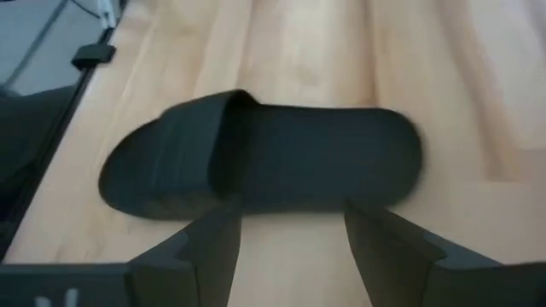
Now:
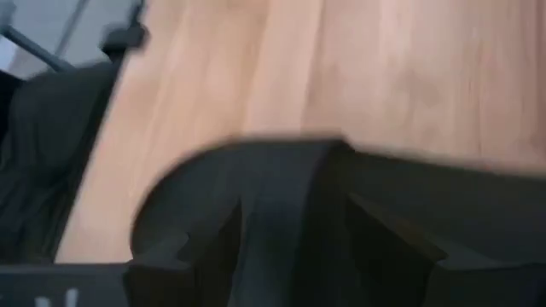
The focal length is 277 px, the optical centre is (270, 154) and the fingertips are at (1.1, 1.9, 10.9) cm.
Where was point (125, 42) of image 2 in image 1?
[96, 56]
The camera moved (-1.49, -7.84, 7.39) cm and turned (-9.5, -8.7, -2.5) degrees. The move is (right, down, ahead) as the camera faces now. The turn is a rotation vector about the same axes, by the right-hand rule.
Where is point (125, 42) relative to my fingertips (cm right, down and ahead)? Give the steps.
Match in image 1: (96, 56)
Lens distortion: small
Corrected for the turn = (96, 56) rotated by (9.5, 8.7, 2.5) degrees = (145, 4)
Disparity in y = 4 − 42 = -38 px
Pixels from centre = 4 − 154 = -150 px
Depth = (focal length × move down − pixels from centre × move ahead) ÷ disparity = (277 × (-7.84) − (-150) × 7.39) ÷ (-38) = (-2171.68 − (-1108.5)) ÷ (-38) = -1063.18 ÷ (-38) = 28.0 cm
Right of the camera ≈ -14.9 cm
Down from the camera ≈ -11.5 cm
Offset = (right, down, depth) − fingertips = (-14.9, -11.5, 28.0) − (1.1, 1.9, 10.9) = (-16.0, -13.4, 17.1) cm
Would closing now pinch that exact spot? no
